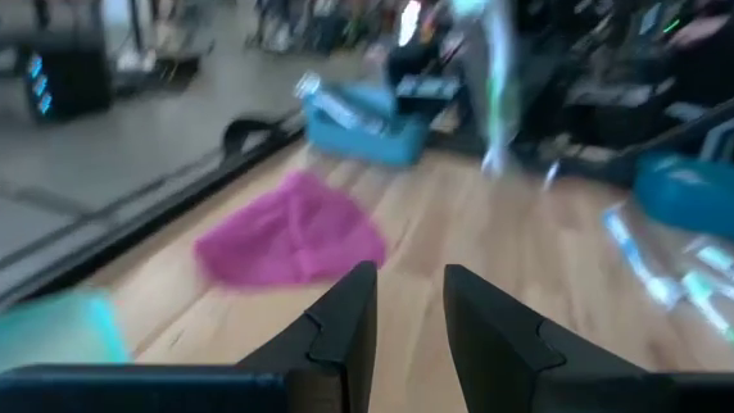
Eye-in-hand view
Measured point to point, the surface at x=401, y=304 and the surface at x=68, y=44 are 3806 millimeters apart.
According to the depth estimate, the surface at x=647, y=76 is 266 millimeters from the camera.
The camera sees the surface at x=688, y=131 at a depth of 611 millimeters.
